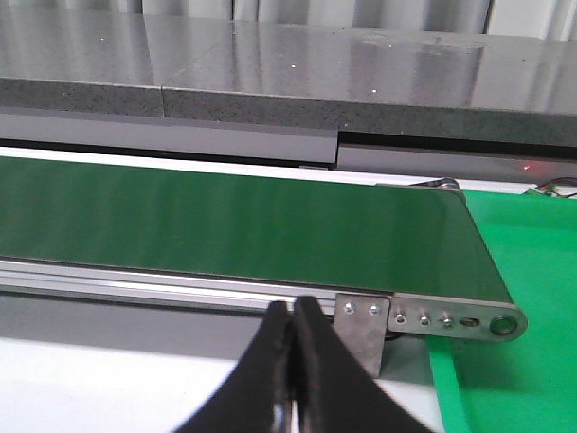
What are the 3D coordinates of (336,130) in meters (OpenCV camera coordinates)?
(0.060, -0.107, 0.578)

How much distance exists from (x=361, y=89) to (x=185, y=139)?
240mm

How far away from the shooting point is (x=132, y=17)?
101.9 centimetres

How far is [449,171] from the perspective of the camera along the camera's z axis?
0.607m

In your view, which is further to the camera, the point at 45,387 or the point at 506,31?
the point at 506,31

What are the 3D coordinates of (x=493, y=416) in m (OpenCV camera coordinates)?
(0.127, 0.124, 0.296)

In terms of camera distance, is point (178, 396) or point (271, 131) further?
point (271, 131)

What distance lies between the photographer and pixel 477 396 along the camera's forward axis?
0.308 meters

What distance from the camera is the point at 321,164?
0.619m

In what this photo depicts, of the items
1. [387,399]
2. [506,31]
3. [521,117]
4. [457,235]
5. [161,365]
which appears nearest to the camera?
[387,399]

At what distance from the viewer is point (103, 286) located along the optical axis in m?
0.305

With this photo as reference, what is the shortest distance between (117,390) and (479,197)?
0.387m

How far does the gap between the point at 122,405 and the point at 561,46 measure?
1056 millimetres

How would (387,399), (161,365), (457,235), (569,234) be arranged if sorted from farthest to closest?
1. (569,234)
2. (457,235)
3. (161,365)
4. (387,399)

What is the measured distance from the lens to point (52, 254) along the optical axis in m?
0.310

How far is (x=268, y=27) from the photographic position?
0.993 m

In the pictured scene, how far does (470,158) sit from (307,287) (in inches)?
15.39

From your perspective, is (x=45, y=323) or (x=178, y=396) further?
(x=45, y=323)

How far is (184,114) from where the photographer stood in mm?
583

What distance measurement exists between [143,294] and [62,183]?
15.4 cm

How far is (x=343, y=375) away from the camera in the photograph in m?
0.079

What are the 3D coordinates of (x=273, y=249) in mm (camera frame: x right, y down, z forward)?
(-11, 23, 325)

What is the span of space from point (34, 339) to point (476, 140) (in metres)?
0.519
